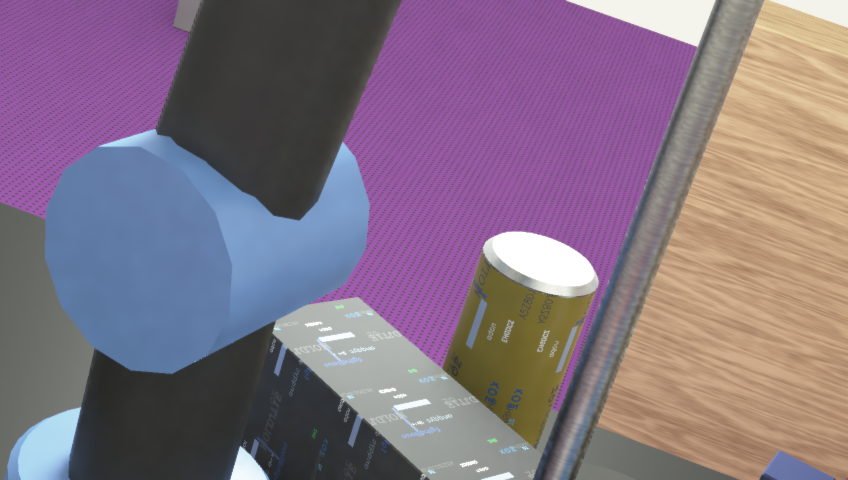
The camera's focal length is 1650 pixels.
The can at (521, 327) has a depth from the camera of 0.88 metres.
Of the spot at pixel (555, 448) and the spot at pixel (493, 370), the shallower in depth is the spot at pixel (555, 448).
The Euclidean distance from the spot at pixel (190, 380) to the can at (521, 327) measures 0.23 metres.
The spot at pixel (823, 359) has a depth from the camera of 2.60 metres.
Between the spot at pixel (190, 380) and the spot at pixel (97, 141), the one that comes first in depth is the spot at pixel (190, 380).
